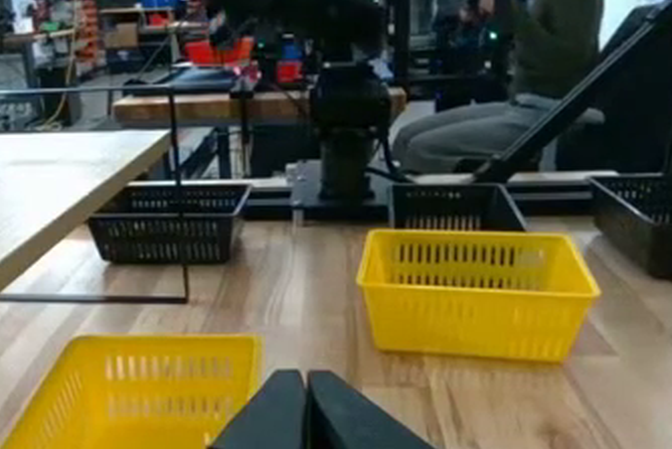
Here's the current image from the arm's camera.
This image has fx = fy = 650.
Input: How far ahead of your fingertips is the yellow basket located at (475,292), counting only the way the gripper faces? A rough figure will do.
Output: 308 millimetres
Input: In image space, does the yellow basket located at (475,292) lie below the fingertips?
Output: no
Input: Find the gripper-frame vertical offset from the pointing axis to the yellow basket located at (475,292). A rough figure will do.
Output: down 95 millimetres
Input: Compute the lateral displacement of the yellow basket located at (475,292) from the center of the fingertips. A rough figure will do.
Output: right 136 millimetres
